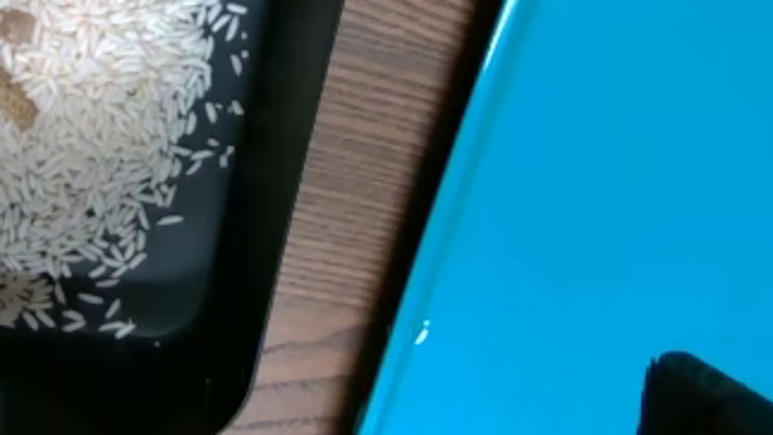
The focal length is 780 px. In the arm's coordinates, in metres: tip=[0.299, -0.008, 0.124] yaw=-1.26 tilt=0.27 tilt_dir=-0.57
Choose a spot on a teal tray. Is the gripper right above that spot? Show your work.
Teal tray: pixel (752, 34)
Spot straight below the gripper: (221, 100)
Gap right in the image ≈ 0.173 m
Gap up in the image ≈ 0.012 m
Image right, in the arm's axes = (cos(yaw), sin(yaw)) = (cos(-1.26), sin(-1.26)) = (0.306, -0.952)
Image up, in the arm's axes = (-sin(yaw), cos(yaw)) = (0.952, 0.306)
Move = gap right × image right + gap up × image up = 0.173 × (0.306, -0.952) + 0.012 × (0.952, 0.306) = (0.064, -0.161) m
Goal = tip + move = (0.299, -0.008) + (0.064, -0.161) = (0.363, -0.169) m
Length of the move = √(0.064² + (-0.161)²) = 0.173 m
Lined up (within 0.02 m)? 0.173 ≥ 0.02, so no
